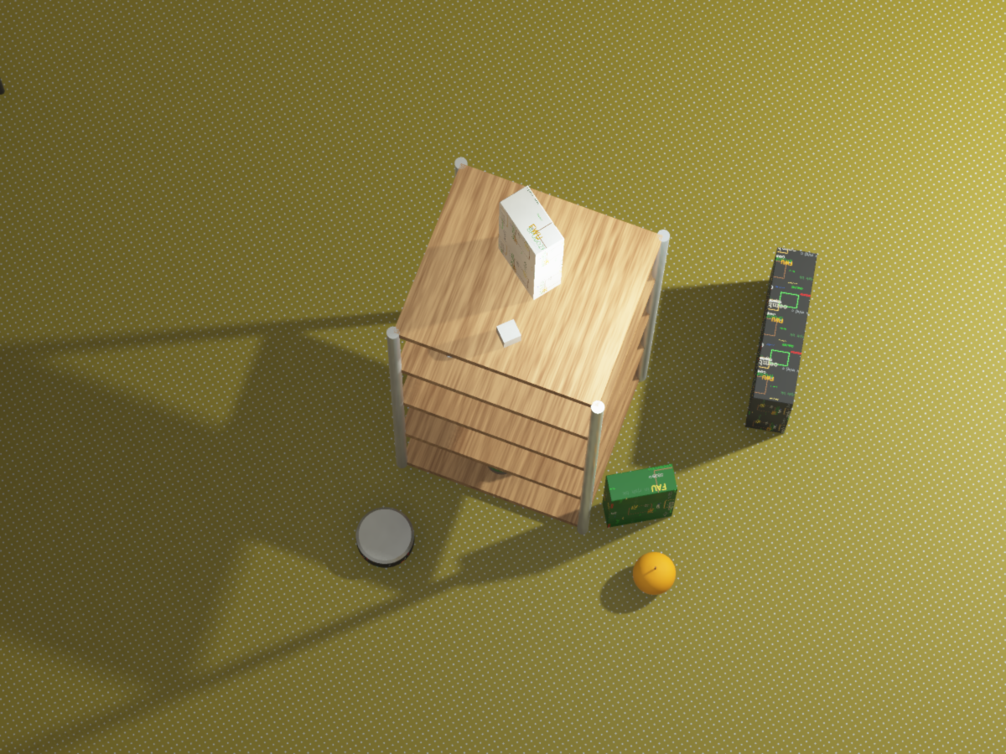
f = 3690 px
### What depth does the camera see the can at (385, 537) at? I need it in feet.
17.6 ft

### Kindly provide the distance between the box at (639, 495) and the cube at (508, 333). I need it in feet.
1.9 ft

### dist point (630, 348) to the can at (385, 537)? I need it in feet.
1.6 ft

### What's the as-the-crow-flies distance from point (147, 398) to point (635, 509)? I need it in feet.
2.4 ft

